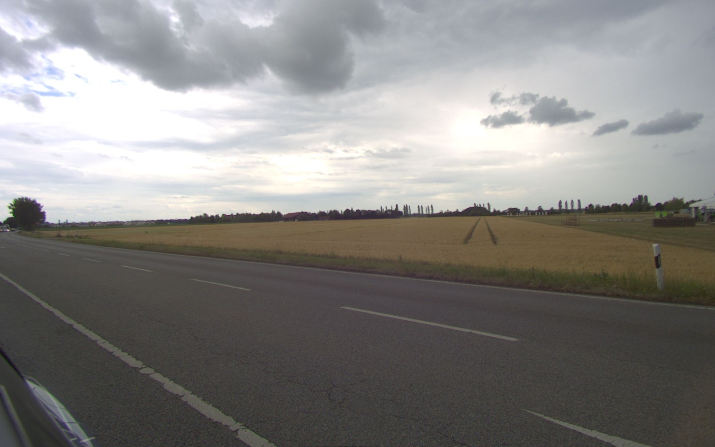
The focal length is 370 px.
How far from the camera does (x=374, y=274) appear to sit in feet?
37.4

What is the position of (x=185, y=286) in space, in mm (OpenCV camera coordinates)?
(-4217, 1584, 9422)

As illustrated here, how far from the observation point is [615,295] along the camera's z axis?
740cm

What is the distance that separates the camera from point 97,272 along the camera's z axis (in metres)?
12.7

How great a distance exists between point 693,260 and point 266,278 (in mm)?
14767

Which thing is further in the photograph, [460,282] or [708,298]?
[460,282]

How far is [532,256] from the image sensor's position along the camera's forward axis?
1560 centimetres

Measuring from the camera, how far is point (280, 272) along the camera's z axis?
12101 millimetres

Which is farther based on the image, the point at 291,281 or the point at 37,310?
the point at 291,281

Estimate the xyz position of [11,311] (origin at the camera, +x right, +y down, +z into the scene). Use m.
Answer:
(-6.10, 1.56, 6.66)

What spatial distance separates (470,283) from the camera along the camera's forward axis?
928 centimetres

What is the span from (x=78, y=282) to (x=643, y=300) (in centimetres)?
1351

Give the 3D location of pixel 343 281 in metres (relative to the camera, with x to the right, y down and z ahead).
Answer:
(-0.22, 1.52, 9.90)

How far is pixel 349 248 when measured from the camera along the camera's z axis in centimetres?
2123

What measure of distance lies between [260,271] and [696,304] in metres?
10.9

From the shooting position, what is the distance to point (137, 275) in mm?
11729

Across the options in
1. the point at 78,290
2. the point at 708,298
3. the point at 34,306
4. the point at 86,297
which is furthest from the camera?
the point at 78,290

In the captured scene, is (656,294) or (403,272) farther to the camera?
(403,272)

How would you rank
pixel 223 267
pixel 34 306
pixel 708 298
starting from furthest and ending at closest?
pixel 223 267, pixel 34 306, pixel 708 298

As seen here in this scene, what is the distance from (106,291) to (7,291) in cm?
255

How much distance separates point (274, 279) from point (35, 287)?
6.00m

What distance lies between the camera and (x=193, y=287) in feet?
30.6

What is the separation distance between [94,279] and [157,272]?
5.98 feet
